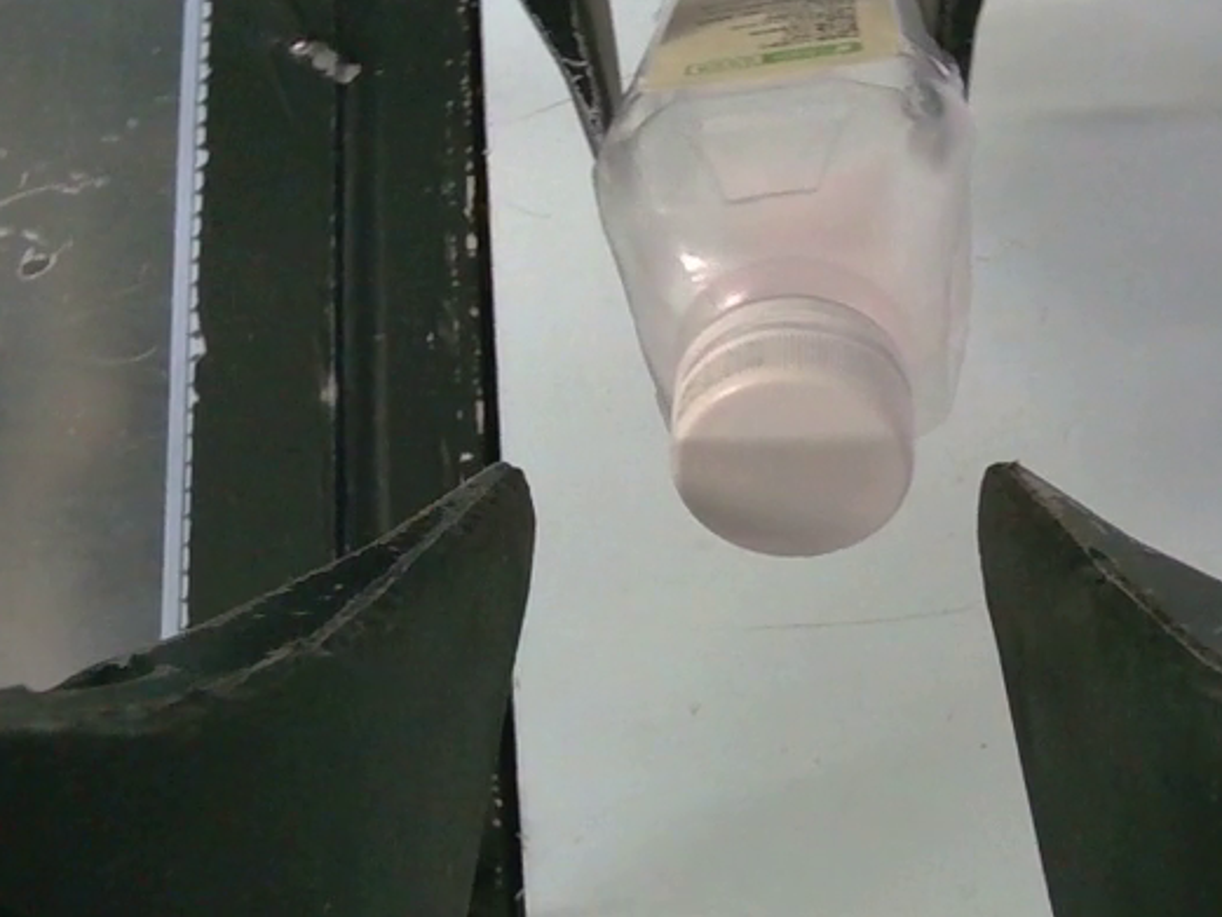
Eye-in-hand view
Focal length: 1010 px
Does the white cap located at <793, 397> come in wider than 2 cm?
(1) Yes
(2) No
(1)
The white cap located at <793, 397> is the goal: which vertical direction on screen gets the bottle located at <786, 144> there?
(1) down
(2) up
(1)
